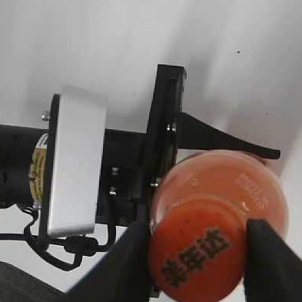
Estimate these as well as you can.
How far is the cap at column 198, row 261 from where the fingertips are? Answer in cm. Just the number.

1.2

